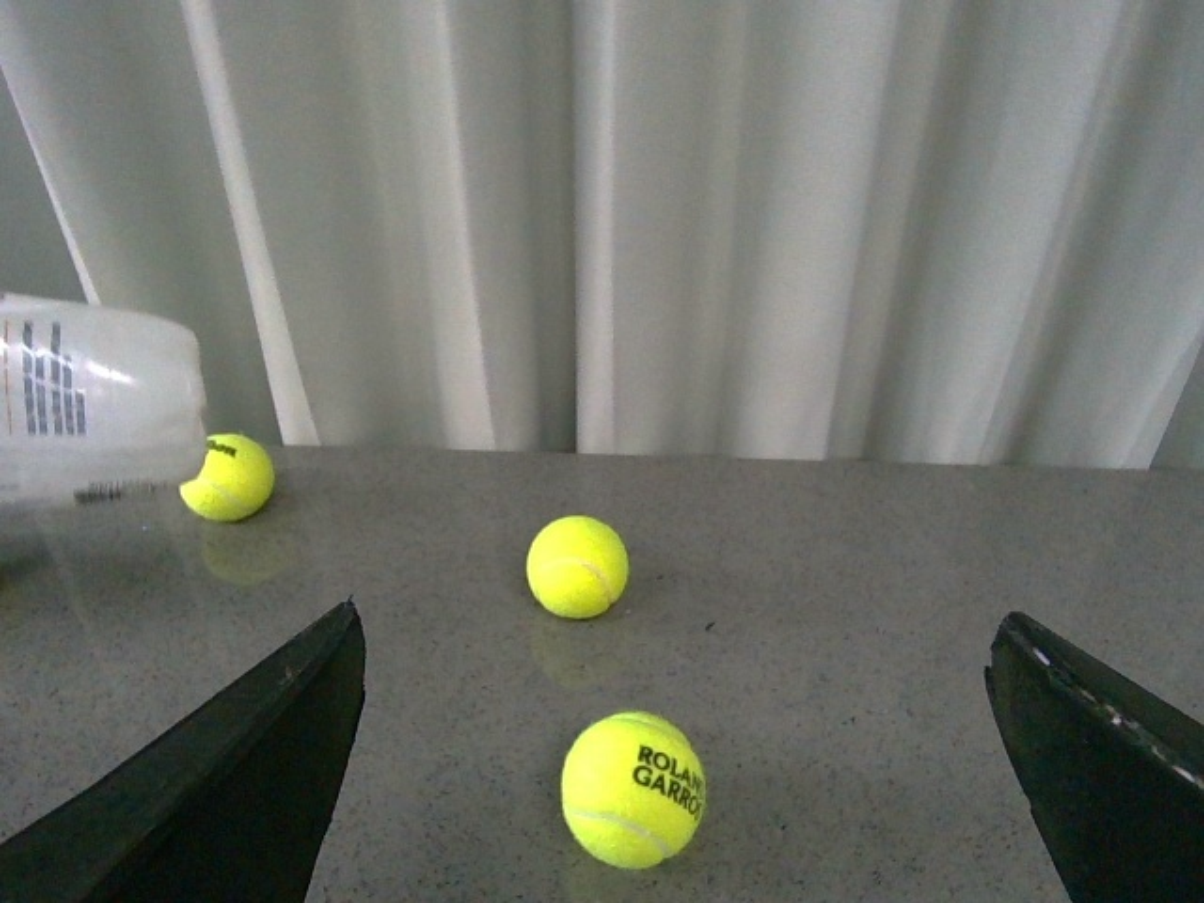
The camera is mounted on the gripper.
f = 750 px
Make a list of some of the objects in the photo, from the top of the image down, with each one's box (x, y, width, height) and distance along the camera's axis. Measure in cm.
yellow tennis ball: [179, 435, 96, 86], 56.9 cm
yellow tennis ball: [527, 515, 101, 104], 47.2 cm
yellow tennis ball: [561, 711, 144, 158], 32.5 cm

